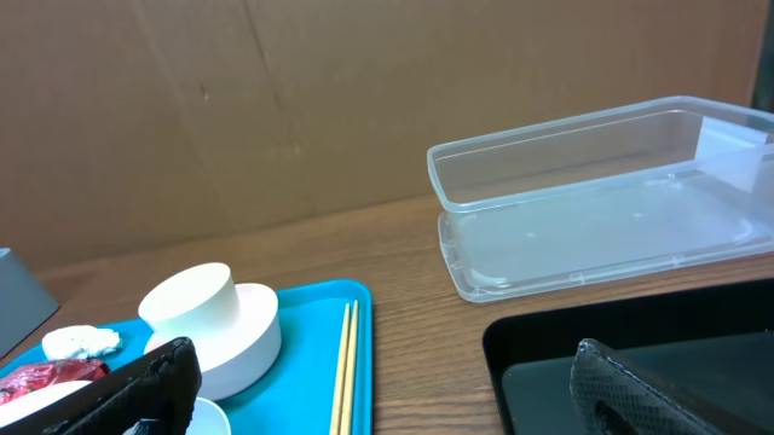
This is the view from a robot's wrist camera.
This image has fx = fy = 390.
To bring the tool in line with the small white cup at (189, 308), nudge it left.
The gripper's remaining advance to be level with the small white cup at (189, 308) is 17.8 centimeters.
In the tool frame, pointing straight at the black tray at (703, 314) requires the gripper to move down.
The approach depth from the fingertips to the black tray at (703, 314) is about 15.6 centimeters.
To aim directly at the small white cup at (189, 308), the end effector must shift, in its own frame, down.
